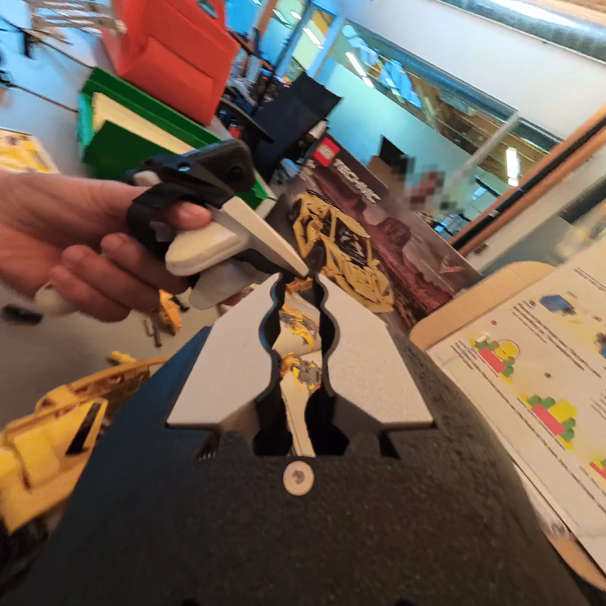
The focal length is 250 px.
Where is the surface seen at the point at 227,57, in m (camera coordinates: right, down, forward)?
(-0.236, -0.762, 0.790)

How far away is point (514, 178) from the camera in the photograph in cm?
334.1

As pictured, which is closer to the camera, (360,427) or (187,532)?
(187,532)

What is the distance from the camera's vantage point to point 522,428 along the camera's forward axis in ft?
1.063

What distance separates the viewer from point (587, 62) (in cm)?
248.2

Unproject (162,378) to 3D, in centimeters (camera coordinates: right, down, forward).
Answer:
(-4.1, 2.2, 7.5)

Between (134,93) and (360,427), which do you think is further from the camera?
(134,93)

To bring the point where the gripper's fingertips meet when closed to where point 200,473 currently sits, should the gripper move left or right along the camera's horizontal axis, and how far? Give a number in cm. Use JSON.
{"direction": "left", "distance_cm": 1.9}

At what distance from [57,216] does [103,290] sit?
0.162ft

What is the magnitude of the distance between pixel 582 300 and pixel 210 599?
0.494 m

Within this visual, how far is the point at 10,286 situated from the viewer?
5.92 inches

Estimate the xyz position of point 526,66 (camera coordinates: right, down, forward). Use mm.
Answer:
(2486, -2630, 2823)

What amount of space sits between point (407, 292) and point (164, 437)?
17.25 inches

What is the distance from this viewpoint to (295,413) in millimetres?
313

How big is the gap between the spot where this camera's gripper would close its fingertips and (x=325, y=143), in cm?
45.6

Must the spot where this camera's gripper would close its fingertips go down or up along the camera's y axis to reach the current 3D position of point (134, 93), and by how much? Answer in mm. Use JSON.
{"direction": "up", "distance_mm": 374}

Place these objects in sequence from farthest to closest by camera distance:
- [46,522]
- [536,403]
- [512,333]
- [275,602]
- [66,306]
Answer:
[512,333]
[536,403]
[66,306]
[46,522]
[275,602]

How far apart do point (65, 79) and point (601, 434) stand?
3.582 ft

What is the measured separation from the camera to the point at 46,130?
401 mm

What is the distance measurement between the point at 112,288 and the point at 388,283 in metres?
0.402

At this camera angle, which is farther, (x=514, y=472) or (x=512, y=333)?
(x=512, y=333)

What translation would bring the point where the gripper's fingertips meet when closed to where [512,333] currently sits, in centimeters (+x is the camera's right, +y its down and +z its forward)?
(29.6, 5.8, 20.7)

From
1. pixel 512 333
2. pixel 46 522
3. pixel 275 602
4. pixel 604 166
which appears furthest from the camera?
pixel 604 166

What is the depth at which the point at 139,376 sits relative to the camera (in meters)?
0.178

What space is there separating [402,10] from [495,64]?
1914 millimetres

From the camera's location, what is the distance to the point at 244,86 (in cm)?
293.0

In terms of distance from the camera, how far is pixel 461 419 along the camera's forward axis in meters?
0.064
